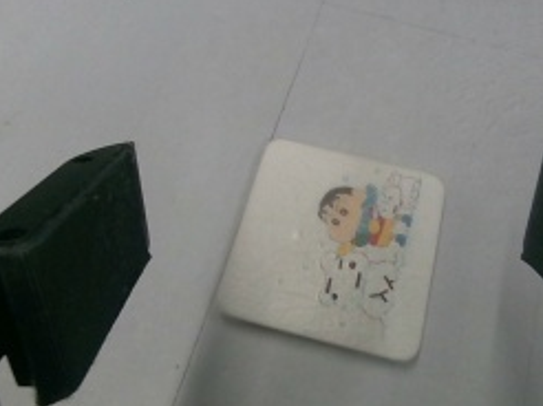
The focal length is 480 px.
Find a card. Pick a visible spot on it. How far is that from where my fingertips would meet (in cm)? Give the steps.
Where the fingertips would meet: at (326, 195), depth ≈ 10.8 cm
Card: at (325, 281), depth ≈ 14.0 cm
Forward = object depth − fingertip depth = 14.0 − 10.8 = 3.2 cm
Right of the fingertips ≈ 0.1 cm
Down from the fingertips ≈ 2.4 cm
Straight-line distance = √(forward² + right² + down²) = √(3.2² + 0.1² + 2.4²) = 4.0 cm
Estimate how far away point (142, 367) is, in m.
0.133
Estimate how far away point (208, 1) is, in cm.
17.6
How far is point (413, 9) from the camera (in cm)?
17.8
